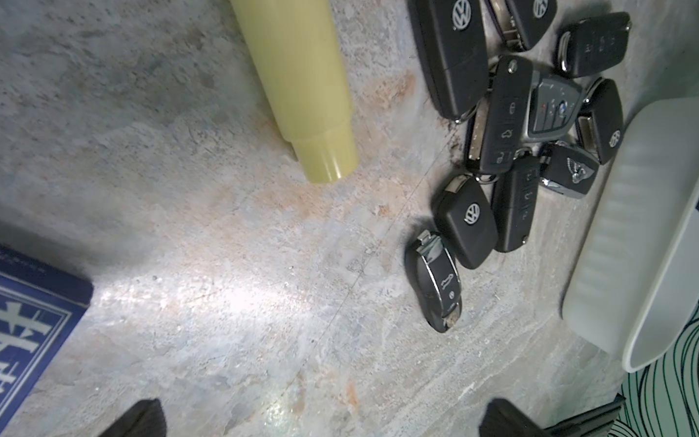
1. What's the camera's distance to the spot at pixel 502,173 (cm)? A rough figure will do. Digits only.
22
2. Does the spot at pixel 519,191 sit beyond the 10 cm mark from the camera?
Yes.
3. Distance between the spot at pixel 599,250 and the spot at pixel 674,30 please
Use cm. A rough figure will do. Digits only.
19
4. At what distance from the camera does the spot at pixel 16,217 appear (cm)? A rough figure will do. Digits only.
10
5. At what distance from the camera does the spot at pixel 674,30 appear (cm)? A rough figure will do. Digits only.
33
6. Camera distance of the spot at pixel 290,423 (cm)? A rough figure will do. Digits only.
19
